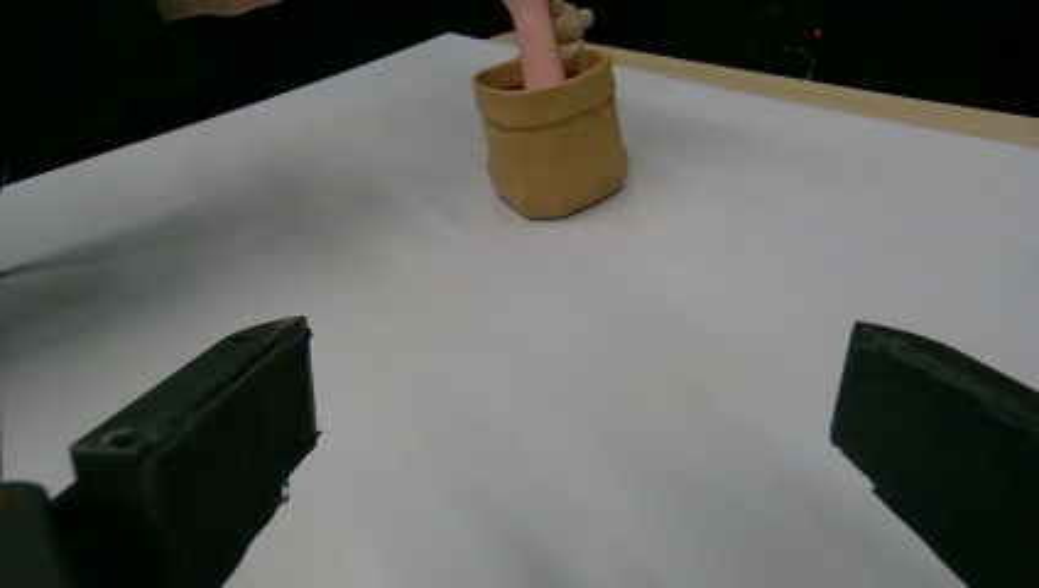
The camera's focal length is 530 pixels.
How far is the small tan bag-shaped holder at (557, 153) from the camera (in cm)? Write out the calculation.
True size ≈ 7.4 cm
Opposite edges: (488, 146), (619, 125)
Size in pixels = √((619 − 488)² + (146 − 125)²) = 133 px
Depth = focal length × true size / size in pixels = 530 × 7.4 / 133 = 29.5 cm
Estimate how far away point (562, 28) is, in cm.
29.2
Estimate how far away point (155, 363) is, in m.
0.269
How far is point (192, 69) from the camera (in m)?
0.279
